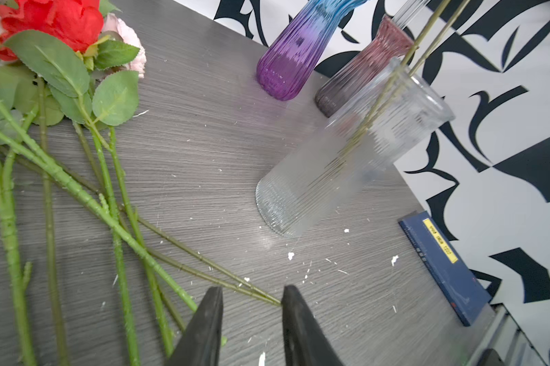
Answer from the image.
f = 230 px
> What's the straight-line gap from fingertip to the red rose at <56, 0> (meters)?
That's about 0.231 m.
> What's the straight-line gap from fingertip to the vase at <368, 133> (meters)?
That's about 0.173 m.
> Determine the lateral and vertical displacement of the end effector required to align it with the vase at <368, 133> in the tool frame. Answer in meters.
You'd move 0.108 m to the right and 0.023 m up.
